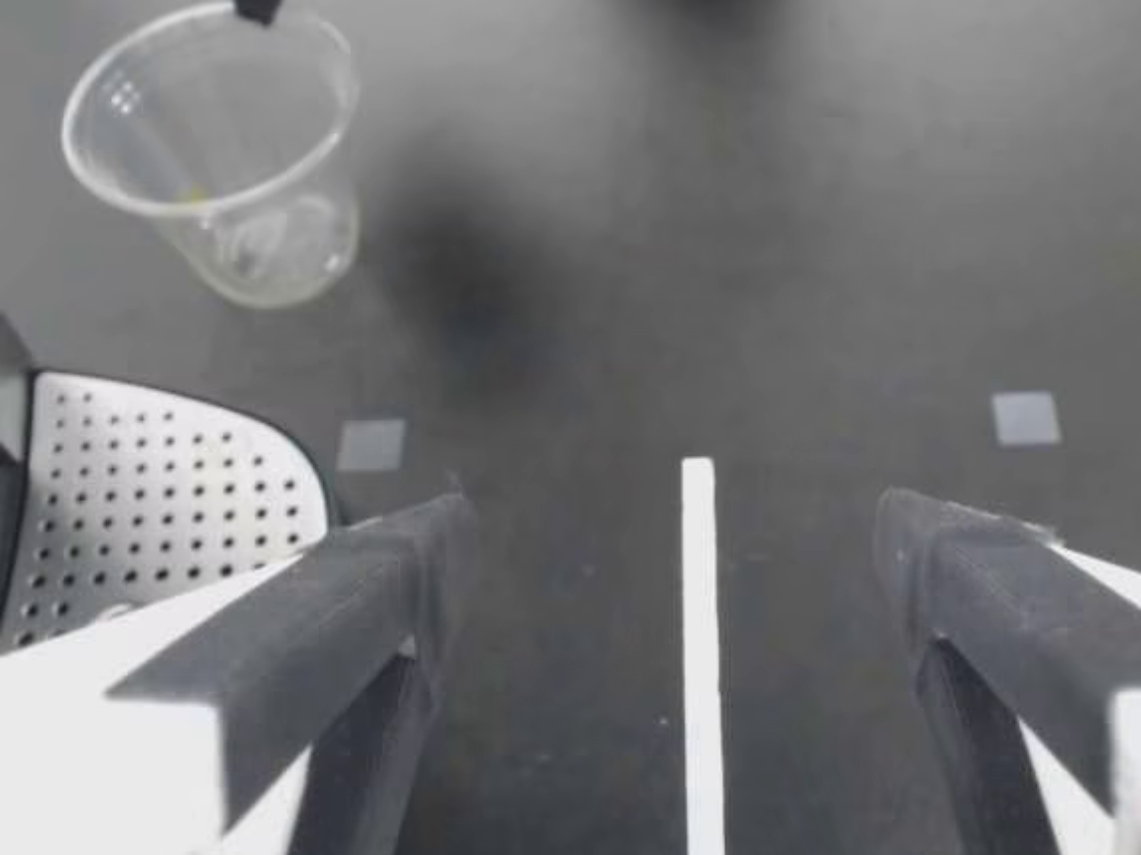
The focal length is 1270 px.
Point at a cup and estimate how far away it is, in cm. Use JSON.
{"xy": [206, 124], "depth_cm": 45.0}
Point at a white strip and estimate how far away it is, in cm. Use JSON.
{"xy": [701, 646], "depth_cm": 37.8}
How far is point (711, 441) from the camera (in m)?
0.414
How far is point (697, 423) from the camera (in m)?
0.417
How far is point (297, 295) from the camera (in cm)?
45.0
